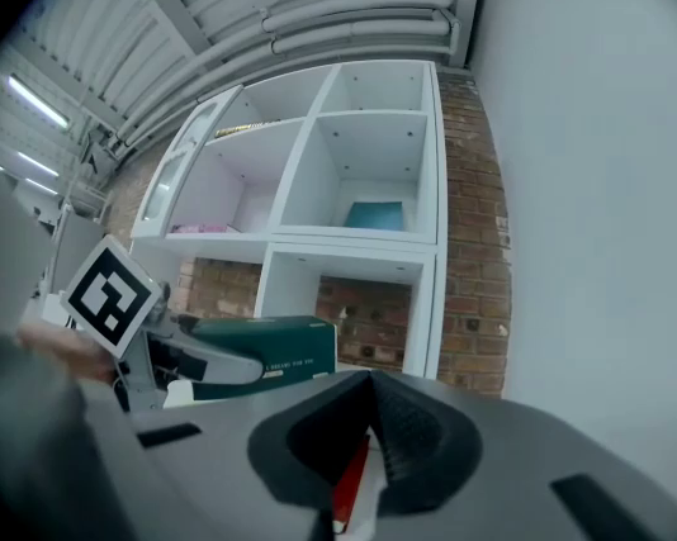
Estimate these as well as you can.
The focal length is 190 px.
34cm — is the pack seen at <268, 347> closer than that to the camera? Yes.
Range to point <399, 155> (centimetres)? 46.2cm.
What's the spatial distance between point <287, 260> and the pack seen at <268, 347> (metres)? 0.219m.
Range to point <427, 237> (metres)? 0.271m.
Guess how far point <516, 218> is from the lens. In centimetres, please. 46.1cm.
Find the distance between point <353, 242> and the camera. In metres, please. 0.302m.
